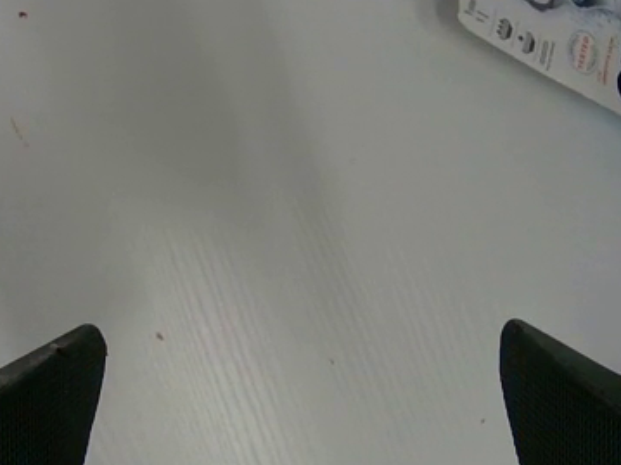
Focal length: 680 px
Check the photo: how much farther is the spot at (x=608, y=230) than the spot at (x=594, y=433), in cm? Round it. Tell me briefly.
30 centimeters.

At what distance from the camera does the spot at (x=364, y=128) appear, in cm? Round it. Tell me briefly.
About 33 centimeters from the camera.

For this image, determine the depth of the spot at (x=424, y=184). Measure in cm. Round it. Tell me briefly.
34 centimeters from the camera.

Which is the more faraway one, the spot at (x=52, y=272) or the spot at (x=377, y=453)? Tell me briefly.
The spot at (x=377, y=453), I'd say.

What's the distance to the spot at (x=267, y=130) from the camera position, in cm? Round it. Tell me briefly.
About 30 centimeters.

